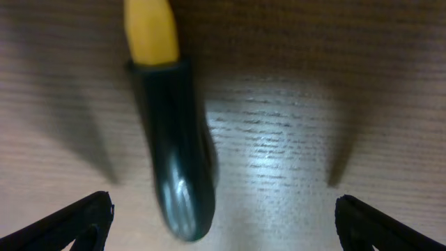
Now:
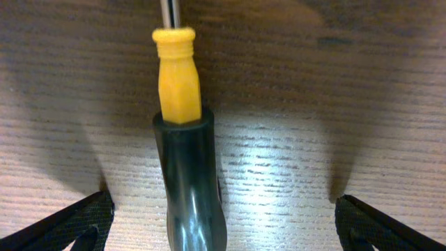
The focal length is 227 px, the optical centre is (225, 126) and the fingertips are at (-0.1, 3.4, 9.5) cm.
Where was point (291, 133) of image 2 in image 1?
[282, 86]
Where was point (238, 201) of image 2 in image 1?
[229, 162]
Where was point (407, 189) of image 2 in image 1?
[410, 151]
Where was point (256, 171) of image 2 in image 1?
[245, 128]
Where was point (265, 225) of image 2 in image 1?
[258, 188]
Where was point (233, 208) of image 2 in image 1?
[224, 169]
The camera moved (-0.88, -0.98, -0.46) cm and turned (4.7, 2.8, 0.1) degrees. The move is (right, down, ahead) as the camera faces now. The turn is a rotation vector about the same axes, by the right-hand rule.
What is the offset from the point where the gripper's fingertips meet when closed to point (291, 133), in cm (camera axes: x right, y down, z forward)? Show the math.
Same point in image 1: (282, 86)
Lens distortion: small
Without the rotation = (282, 86) rotated by (-4.7, -2.8, -0.1) degrees = (270, 105)
Shift in y = 105 - 133 = -28 px
Pixels from centre = 105 - 126 = -21 px
Depth = (focal length * move down - pixels from centre * move ahead) / shift = (227 * (-0.98) - (-21) * (-0.46)) / (-28) = (-222.46 - 9.66) / (-28) = -232.12 / (-28) = 8.3 cm
Right of the camera = (x - centre x) * depth / focal length = (291 - 225) * 8.3 / 227 = 2.4 cm
Down from the camera = (y - centre y) * depth / focal length = (133 - 126) * 8.3 / 227 = 0.3 cm
Offset = (right, down, depth) - fingertips = (2.4, 0.3, 8.3) - (-0.1, 3.4, 9.5) = (2.5, -3.1, -1.2) cm
Between the fingers? no
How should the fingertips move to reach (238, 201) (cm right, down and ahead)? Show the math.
Same point in image 1: (229, 162)
Lens distortion: small
Without the rotation = (229, 162) rotated by (-4.7, -2.8, -0.1) degrees = (218, 181)
Shift in x = 218 - 238 = -20 px
Pixels from centre = 218 - 225 = -7 px
Depth = (focal length * move right - pixels from centre * move ahead) / shift = (227 * (-0.88) - (-7) * (-0.46)) / (-20) = (-199.76 - 3.22) / (-20) = -202.98 / (-20) = 10.1 cm
Right of the camera = (x - centre x) * depth / focal length = (238 - 225) * 10.1 / 227 = 0.6 cm
Down from the camera = (y - centre y) * depth / focal length = (201 - 126) * 10.1 / 227 = 3.3 cm
Offset = (right, down, depth) - fingertips = (0.6, 3.3, 10.1) - (-0.1, 3.4, 9.5) = (0.7, -0.1, 0.6) cm
Between the fingers? maybe
